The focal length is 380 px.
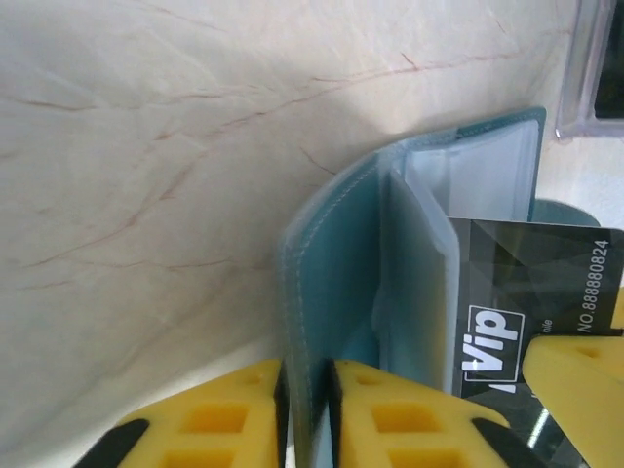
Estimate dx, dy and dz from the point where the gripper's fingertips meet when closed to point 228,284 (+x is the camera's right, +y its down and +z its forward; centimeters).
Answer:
(-2.0, -2.3, 0.4)

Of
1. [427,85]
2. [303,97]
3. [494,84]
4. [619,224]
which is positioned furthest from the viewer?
[619,224]

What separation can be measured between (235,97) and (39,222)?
0.046 meters

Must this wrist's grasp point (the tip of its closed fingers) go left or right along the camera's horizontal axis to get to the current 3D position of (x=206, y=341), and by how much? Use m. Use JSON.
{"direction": "left", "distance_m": 0.026}

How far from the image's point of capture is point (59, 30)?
63mm

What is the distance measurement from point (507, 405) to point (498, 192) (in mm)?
77

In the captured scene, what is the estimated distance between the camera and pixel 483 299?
0.112m

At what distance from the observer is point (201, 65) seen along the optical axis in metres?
0.078

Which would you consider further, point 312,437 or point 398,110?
point 398,110

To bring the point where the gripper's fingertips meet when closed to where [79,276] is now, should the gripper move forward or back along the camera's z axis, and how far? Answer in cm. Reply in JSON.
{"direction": "back", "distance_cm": 1.7}

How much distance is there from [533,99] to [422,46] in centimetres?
7.5

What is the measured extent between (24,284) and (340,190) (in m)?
0.072

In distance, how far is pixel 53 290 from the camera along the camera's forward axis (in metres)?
0.073

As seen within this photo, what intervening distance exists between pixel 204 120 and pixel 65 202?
0.102 feet

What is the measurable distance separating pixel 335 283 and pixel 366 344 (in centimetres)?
2.9

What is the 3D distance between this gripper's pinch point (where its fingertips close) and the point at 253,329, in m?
0.022

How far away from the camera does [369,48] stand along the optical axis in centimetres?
10.1

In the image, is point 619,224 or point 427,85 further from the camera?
point 619,224

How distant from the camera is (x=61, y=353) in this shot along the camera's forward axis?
7.8 centimetres

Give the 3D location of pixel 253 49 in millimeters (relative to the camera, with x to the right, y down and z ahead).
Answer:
(-11, -40, 83)

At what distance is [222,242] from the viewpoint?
92mm

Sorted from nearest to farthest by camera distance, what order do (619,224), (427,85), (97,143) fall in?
(97,143) → (427,85) → (619,224)

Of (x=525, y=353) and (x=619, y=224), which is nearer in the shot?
(x=525, y=353)

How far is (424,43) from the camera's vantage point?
11.2cm

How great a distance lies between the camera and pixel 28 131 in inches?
2.53

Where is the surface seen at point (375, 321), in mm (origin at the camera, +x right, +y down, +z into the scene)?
(21, 27, 118)

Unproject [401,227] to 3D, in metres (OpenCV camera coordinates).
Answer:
(0.027, -0.002, 0.108)
